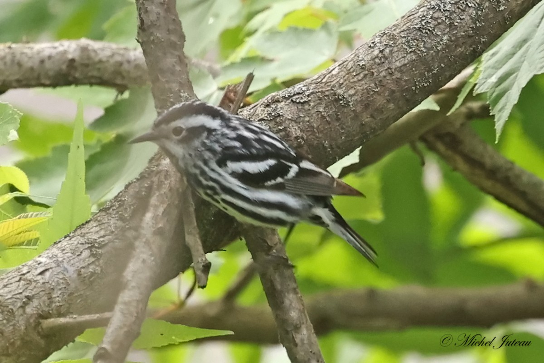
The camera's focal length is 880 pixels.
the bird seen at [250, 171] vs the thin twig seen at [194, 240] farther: The bird.
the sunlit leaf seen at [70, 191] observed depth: 37.1 centimetres.
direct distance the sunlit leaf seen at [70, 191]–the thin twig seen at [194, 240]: 5.6 centimetres.
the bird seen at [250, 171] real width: 4.5 centimetres.
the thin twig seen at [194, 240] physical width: 0.6 centimetres.
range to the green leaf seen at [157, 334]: 34.6 centimetres.
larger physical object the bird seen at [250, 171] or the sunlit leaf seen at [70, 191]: The bird.
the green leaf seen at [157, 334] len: 6.0 centimetres.
